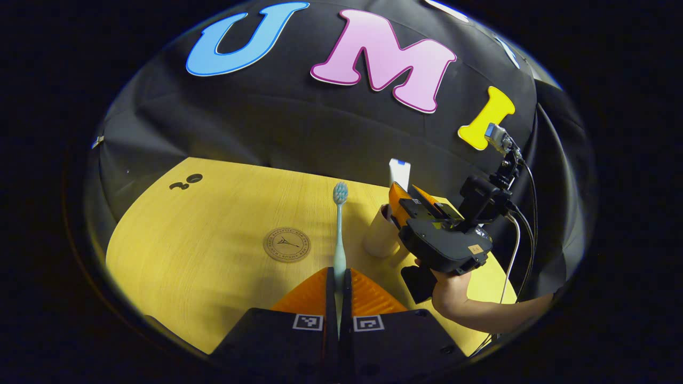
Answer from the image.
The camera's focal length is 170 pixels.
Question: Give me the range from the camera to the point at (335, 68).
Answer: 11.3 inches.

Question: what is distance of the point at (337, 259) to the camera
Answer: 5.4 inches.

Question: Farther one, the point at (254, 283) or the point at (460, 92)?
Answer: The point at (460, 92).

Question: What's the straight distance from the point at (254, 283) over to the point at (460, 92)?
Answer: 28.0 inches.

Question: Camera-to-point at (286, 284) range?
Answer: 8.5 inches.

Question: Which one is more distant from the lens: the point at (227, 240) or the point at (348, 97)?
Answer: The point at (348, 97).

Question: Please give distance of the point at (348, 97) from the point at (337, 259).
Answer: 15.9 inches.

